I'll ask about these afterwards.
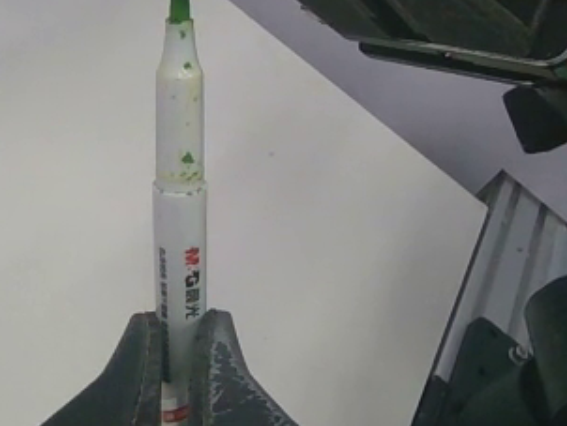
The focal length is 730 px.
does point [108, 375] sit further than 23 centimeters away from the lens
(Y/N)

N

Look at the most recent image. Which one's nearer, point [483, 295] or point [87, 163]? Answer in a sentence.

It's point [87, 163].

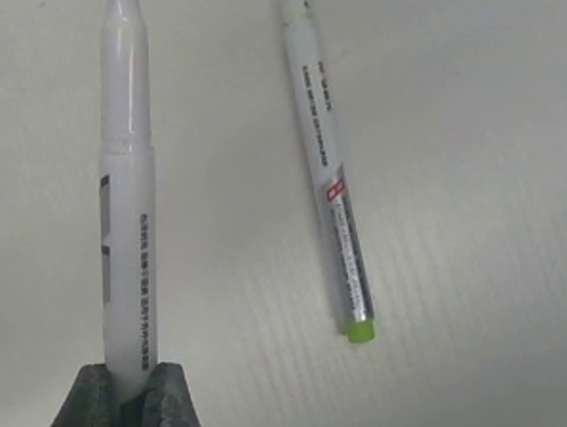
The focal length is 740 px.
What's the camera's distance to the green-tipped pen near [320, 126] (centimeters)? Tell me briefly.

Roughly 22.9 centimeters from the viewpoint.

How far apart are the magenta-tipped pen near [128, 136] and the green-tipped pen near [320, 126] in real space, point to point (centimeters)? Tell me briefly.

Estimated: 10.5 centimeters.

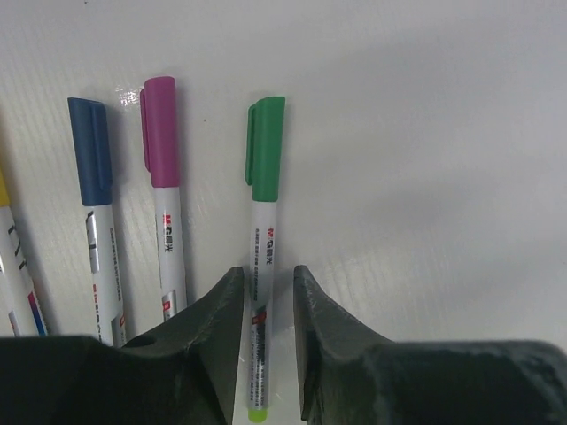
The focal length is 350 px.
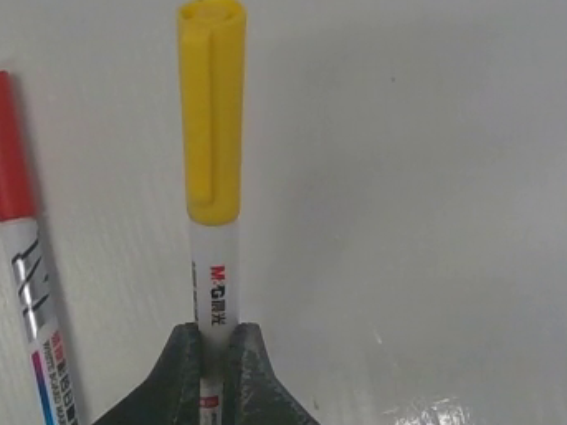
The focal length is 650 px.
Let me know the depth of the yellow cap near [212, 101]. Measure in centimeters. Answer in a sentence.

It's about 11.2 centimeters away.

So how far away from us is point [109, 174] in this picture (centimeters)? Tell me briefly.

Looks like 18.6 centimeters.

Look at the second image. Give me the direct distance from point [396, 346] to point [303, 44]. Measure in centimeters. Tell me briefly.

Somewhere around 10.2 centimeters.

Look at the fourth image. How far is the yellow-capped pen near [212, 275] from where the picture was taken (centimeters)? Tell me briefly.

Roughly 13.2 centimeters from the viewpoint.

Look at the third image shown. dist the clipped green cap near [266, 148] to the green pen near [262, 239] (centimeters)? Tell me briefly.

Just about 3.7 centimeters.

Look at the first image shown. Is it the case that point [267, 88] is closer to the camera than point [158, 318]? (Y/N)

N

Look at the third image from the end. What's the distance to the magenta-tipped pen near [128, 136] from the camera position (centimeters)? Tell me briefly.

13.3 centimeters, roughly.

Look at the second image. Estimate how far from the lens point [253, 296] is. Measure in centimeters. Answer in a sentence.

It's roughly 23.6 centimeters from the lens.

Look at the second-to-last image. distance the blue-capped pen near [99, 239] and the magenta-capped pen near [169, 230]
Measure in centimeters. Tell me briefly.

Around 2.7 centimeters, point to point.

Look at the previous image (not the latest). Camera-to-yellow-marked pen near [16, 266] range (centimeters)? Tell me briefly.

About 13.4 centimeters.

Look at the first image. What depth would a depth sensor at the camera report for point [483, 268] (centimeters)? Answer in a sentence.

It's 57.7 centimeters away.

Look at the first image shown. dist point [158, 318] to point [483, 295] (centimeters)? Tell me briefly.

Roughly 45.2 centimeters in a straight line.

